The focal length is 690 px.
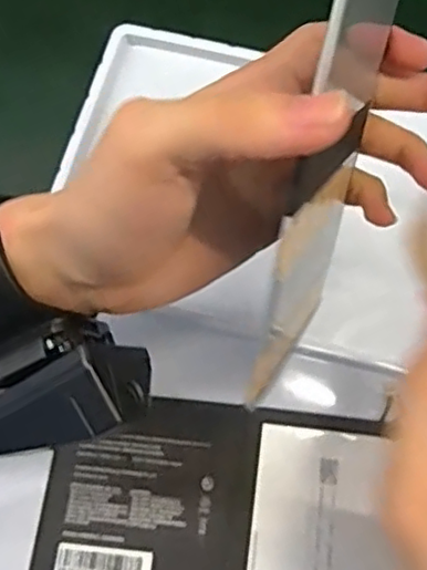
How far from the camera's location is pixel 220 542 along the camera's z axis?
0.338 meters

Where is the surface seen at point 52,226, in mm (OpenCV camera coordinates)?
(-51, -20, 229)

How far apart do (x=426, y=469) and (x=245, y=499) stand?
6.71 inches

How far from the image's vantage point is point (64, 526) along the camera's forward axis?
342mm

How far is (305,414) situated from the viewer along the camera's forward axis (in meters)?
0.347

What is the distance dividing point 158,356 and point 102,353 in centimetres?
10.8

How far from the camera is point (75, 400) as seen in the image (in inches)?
9.65

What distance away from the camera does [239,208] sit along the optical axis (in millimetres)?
259

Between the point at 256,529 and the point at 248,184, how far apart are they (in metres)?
0.171

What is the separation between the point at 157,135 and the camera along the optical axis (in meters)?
0.190

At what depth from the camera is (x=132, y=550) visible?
1.113 ft

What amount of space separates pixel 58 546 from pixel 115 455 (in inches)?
1.77

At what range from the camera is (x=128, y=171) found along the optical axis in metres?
0.198

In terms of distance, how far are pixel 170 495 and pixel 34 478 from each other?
0.065 m

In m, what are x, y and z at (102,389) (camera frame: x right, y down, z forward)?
(-0.036, 0.033, 0.243)

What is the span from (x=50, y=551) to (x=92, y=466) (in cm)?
3.9

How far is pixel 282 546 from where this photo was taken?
1.101 ft

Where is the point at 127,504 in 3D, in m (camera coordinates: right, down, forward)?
(-0.038, 0.099, 0.343)
